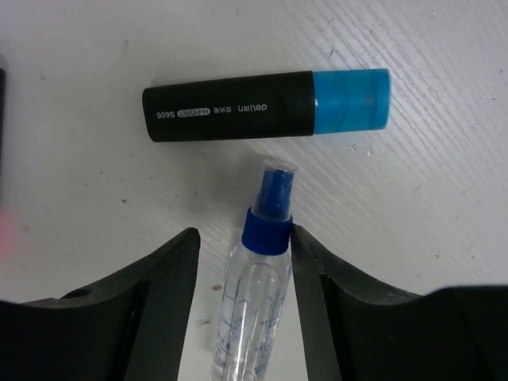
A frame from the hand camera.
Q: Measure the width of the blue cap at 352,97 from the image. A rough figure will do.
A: About 31 millimeters
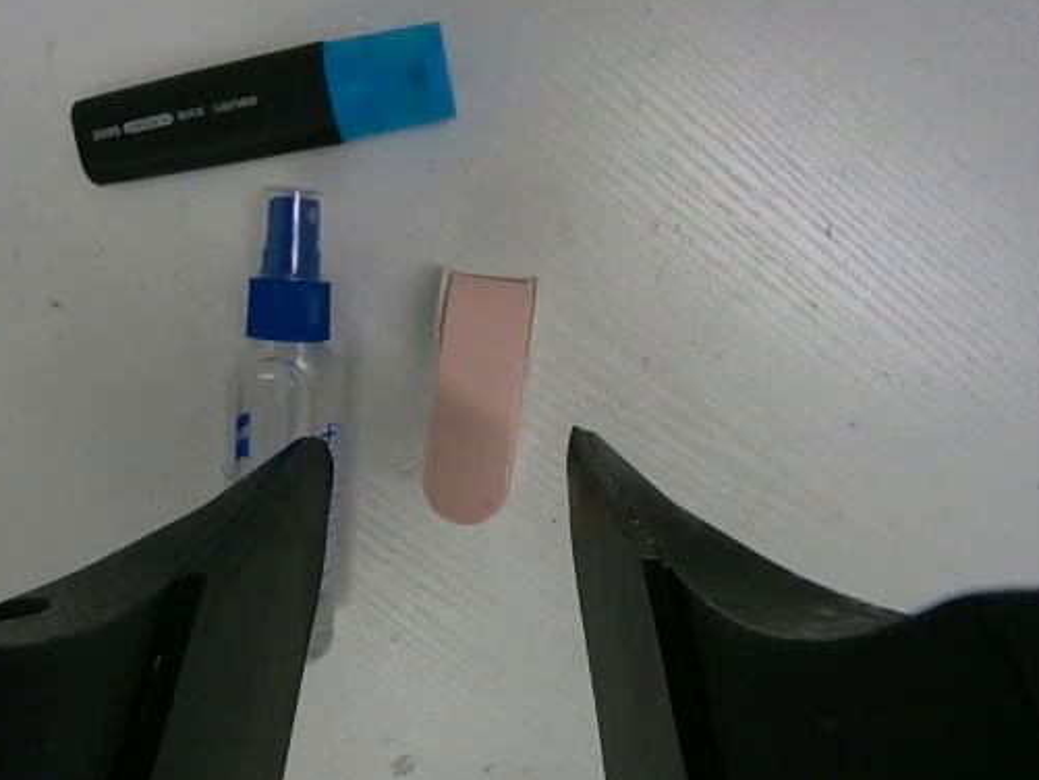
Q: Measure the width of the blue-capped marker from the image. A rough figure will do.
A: About 26 millimeters
